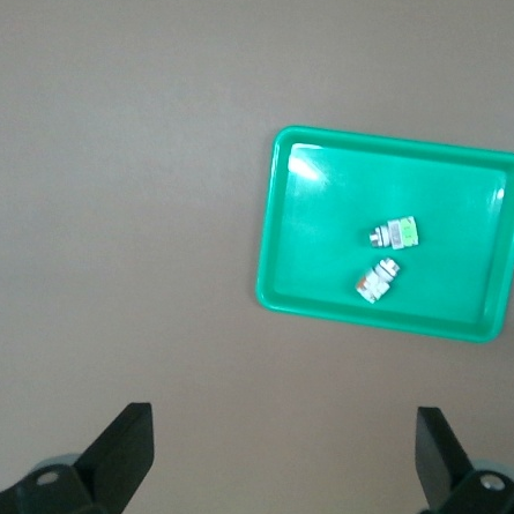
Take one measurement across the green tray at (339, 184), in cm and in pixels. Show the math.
True size ≈ 25.2 cm
Opposite edges: (380, 327), (405, 139)
Size in pixels = √((405 − 380)² + (327 − 139)²) = 190 px
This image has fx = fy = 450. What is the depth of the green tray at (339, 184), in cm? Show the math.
Distance = focal length × true size / size in pixels = 450 × 25.2 / 190 = 59.7 cm
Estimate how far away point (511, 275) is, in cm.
58.8
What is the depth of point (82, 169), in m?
0.64
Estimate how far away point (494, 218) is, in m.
0.60
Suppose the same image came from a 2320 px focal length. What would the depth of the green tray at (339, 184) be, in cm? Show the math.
Distance = focal length × true size / size in pixels = 2320 × 25.2 / 190 = 307.7 cm
